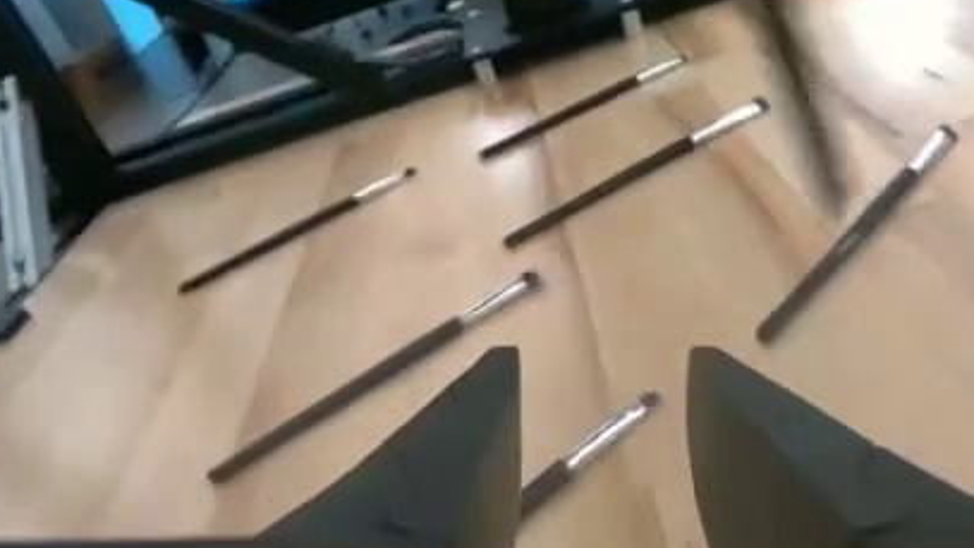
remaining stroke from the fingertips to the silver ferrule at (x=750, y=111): 11.2 inches
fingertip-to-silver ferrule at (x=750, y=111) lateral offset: Right: 3.7 inches
